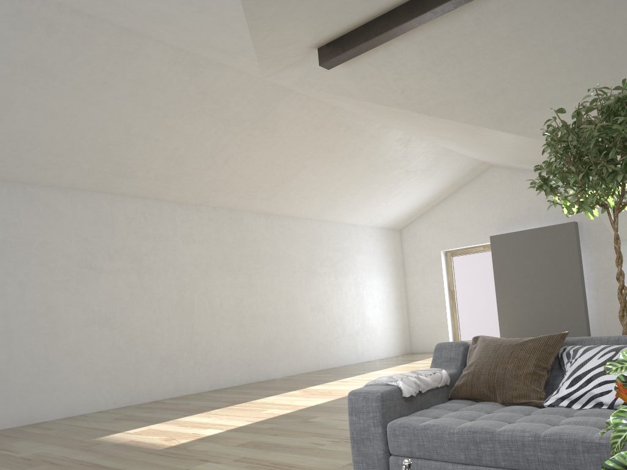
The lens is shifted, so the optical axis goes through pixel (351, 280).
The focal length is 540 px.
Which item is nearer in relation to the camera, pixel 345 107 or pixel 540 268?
pixel 345 107

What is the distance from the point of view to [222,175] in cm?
769

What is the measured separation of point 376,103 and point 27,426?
532 cm

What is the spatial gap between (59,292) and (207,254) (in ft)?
7.26

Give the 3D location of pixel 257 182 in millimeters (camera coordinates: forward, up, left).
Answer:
(8194, 1478, 1412)

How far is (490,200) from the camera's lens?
10.9 meters

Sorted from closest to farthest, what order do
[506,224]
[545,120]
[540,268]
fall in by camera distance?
1. [545,120]
2. [540,268]
3. [506,224]

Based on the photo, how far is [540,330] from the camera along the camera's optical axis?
9.93 meters

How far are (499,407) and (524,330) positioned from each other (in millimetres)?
8020

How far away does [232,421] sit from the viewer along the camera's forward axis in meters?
5.16

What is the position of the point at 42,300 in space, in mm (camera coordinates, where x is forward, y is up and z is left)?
(6346, -235, 3603)

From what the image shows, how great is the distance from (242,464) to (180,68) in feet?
13.6

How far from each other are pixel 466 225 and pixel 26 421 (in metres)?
8.38

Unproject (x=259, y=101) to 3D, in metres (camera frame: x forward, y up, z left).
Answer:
(6.55, 2.16, 1.10)

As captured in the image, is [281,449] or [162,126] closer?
[281,449]

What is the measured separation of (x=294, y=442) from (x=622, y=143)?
289cm

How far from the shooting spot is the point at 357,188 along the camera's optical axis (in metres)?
9.60

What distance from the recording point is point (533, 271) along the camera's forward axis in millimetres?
10011

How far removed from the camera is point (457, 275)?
11.6 metres

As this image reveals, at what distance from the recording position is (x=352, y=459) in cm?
251

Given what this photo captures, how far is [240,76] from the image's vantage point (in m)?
6.05

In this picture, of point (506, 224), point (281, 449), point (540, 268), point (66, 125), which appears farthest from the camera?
point (506, 224)
